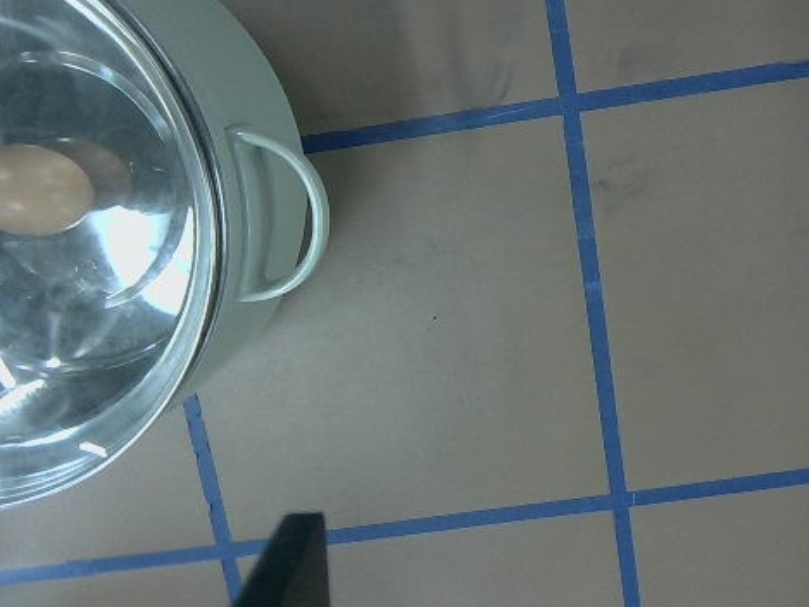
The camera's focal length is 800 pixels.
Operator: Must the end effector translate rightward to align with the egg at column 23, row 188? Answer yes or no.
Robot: no
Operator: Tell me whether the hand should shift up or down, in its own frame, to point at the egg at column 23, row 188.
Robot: up
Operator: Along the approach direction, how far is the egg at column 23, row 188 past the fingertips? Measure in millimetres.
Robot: 218 millimetres
